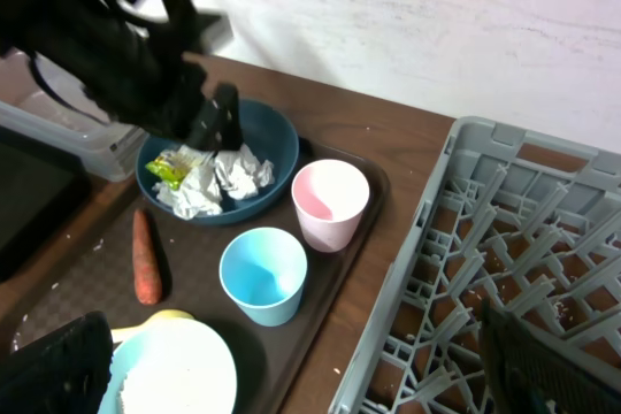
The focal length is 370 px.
[INFO] axial distance tip to the brown tray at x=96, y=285 (mm): 266
[INFO] axial distance tip to the cup at x=330, y=189 (mm): 298
[INFO] the brown tray left or right of hand: left
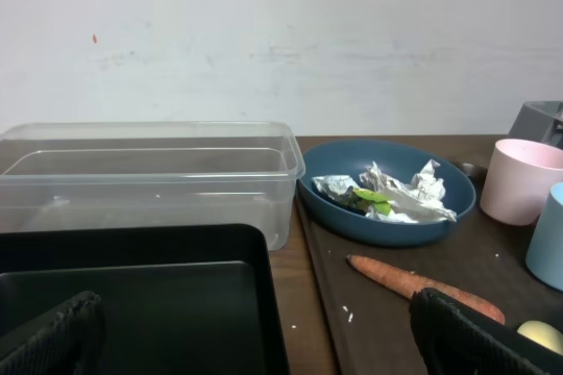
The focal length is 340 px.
[INFO] axial distance tip to the brown tray at x=474, y=260 (mm): 207
[INFO] axial distance tip to the light blue plastic cup at x=558, y=248 (mm): 173
[INFO] the black tray at x=180, y=279 left or right of hand: left
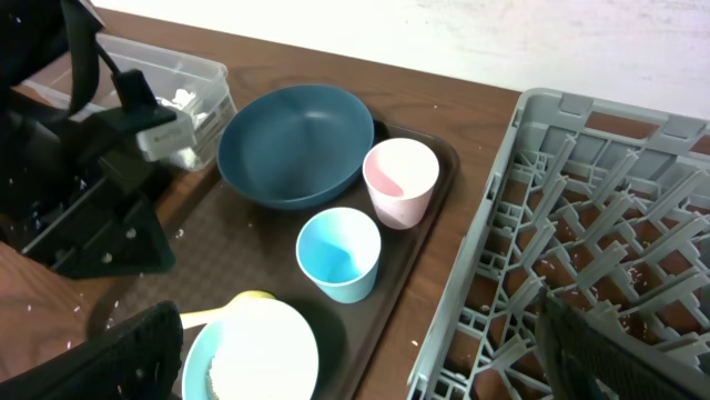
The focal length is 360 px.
[INFO] axial distance tip to the cup at x=338, y=243 (mm): 243
[INFO] axial distance tip to the brown tray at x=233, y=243 (mm): 297
[INFO] the brown tray left or right of hand: left
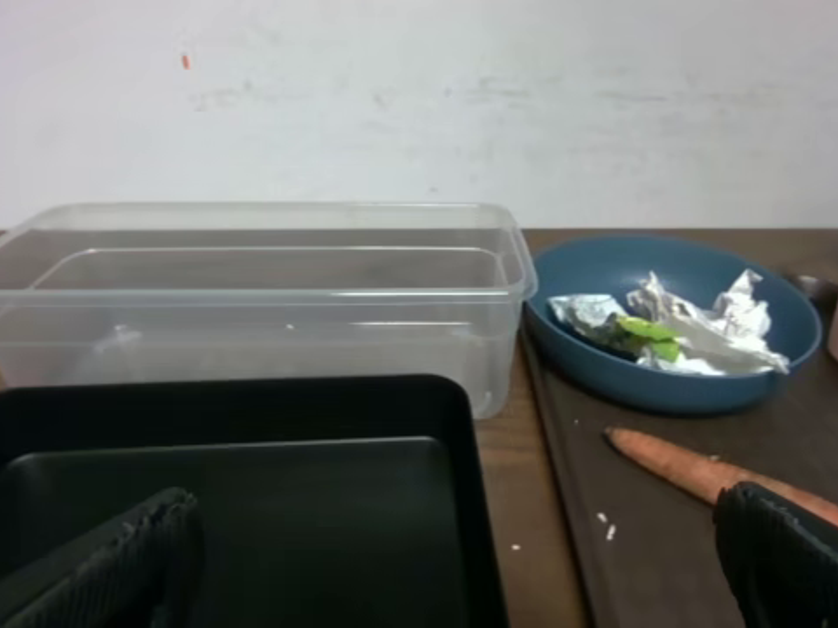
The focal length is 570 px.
[INFO] axial distance tip to the black tray at x=325, y=464 (mm): 179
[INFO] axial distance tip to the brown tray at x=814, y=438 (mm): 208
[INFO] the brown tray at x=814, y=438 left or right of hand: right
